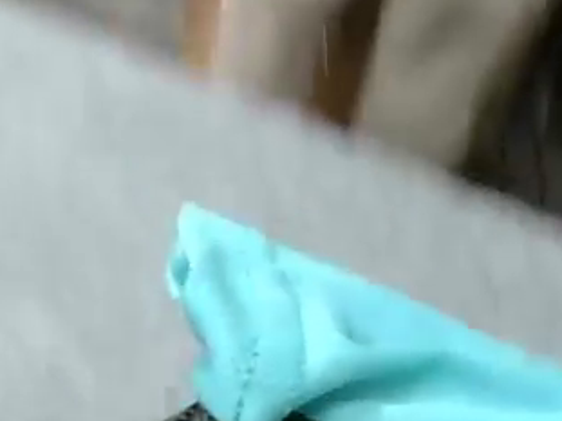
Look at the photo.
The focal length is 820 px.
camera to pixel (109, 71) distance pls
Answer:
65.3 centimetres.
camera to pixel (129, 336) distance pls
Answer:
48.6 centimetres.
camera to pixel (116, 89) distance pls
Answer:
63.9 centimetres.
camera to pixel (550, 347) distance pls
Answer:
51.4 centimetres.
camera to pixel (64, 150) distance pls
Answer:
58.7 centimetres.
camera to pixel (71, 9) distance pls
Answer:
165.2 centimetres.
